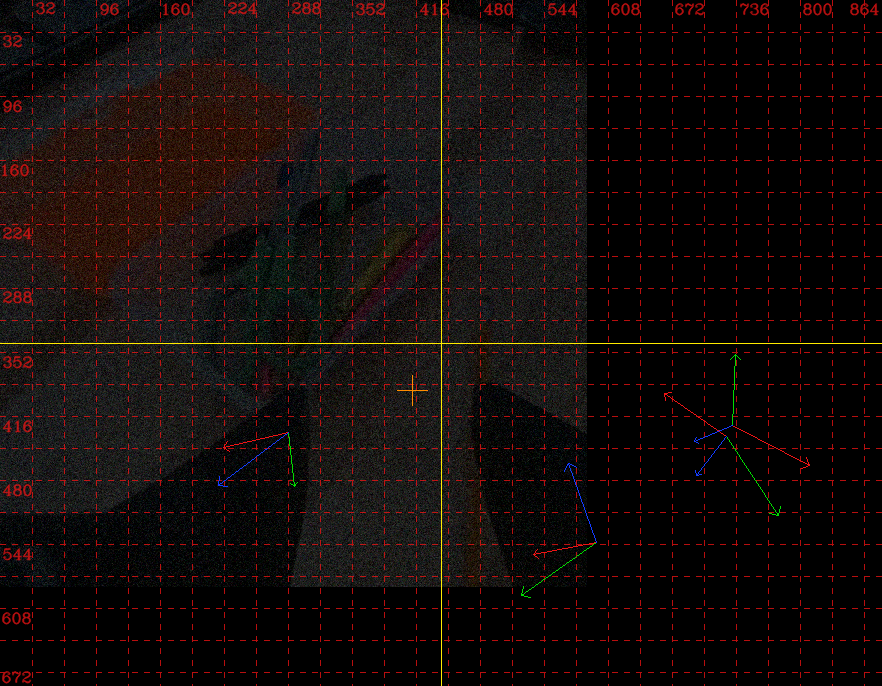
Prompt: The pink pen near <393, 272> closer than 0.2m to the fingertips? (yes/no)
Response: no

